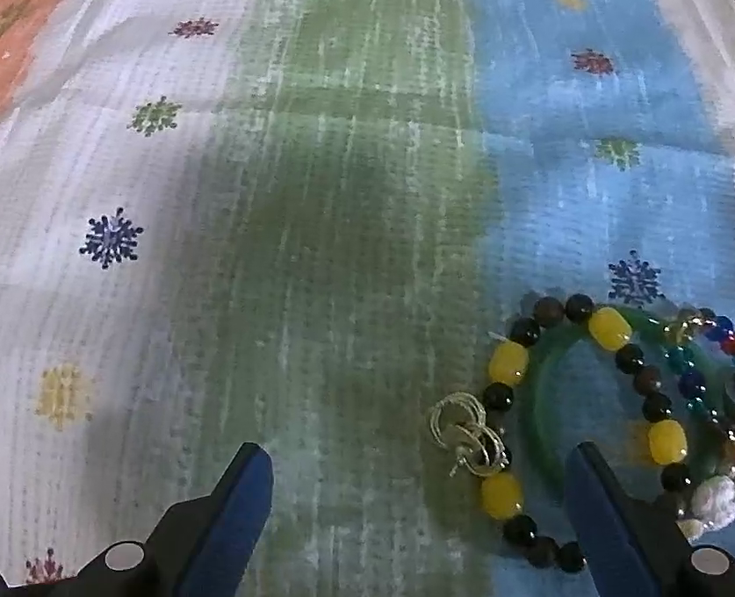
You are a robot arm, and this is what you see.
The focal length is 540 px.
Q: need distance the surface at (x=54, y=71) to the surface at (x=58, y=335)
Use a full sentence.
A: A straight line from the surface at (x=54, y=71) to the surface at (x=58, y=335) would be 137 mm long.
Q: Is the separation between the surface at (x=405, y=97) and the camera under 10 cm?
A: nope
